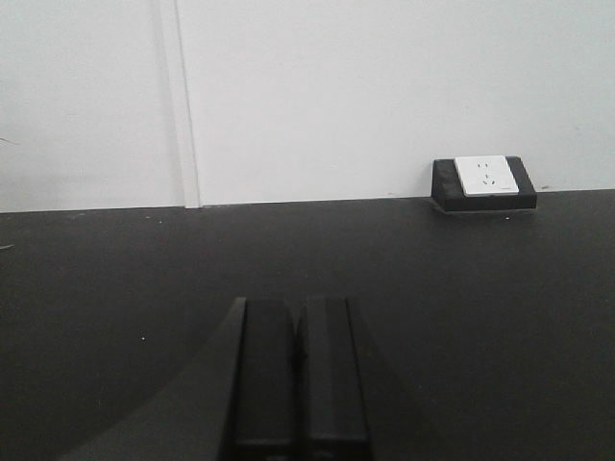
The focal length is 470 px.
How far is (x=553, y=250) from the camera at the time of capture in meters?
0.604

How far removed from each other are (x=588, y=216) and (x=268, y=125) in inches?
20.11

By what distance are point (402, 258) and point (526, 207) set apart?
281mm

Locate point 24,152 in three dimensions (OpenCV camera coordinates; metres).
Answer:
(-0.461, -0.097, 0.807)

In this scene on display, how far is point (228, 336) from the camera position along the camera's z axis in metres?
0.099

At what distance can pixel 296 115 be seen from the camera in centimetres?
79.3

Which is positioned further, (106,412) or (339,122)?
(339,122)

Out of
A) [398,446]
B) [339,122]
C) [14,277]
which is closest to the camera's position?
[398,446]

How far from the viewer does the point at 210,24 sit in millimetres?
747

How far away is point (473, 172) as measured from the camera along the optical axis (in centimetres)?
77.6

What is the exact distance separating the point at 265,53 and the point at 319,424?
74.4 centimetres

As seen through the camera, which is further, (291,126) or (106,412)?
(291,126)

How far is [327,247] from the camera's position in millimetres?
641

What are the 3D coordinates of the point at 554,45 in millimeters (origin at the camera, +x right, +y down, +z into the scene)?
(404, -259, 756)

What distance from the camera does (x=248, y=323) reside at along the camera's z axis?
4.15 inches

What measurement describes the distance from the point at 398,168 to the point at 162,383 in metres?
0.560

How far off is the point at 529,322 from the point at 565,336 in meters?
0.032

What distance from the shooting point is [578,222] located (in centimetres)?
69.3

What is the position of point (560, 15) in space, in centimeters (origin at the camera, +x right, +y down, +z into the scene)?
(40.6, -30.1, 74.2)

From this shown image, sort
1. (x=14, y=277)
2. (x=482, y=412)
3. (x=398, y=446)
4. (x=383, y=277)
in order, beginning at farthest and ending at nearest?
(x=14, y=277)
(x=383, y=277)
(x=482, y=412)
(x=398, y=446)

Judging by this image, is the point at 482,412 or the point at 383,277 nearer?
the point at 482,412

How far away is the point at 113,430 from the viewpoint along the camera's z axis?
2.68 inches

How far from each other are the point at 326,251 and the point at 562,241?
31.0 cm
